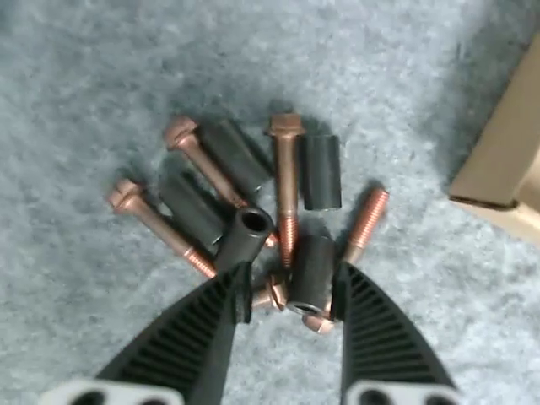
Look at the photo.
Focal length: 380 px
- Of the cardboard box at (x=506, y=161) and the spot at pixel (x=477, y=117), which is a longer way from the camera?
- the spot at pixel (x=477, y=117)
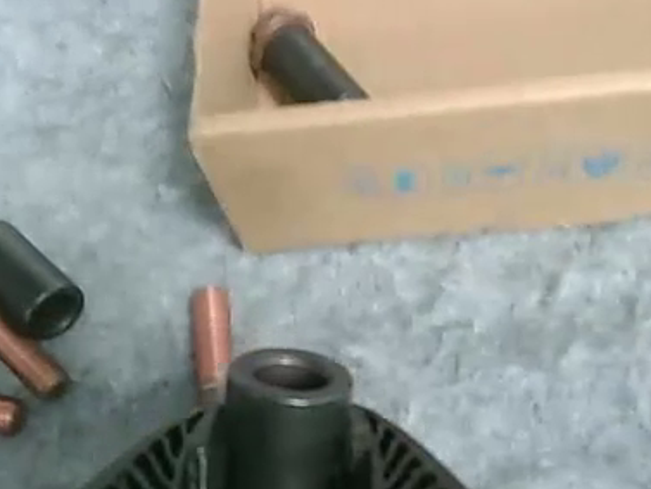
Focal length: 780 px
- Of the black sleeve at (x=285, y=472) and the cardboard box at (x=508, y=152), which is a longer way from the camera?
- the cardboard box
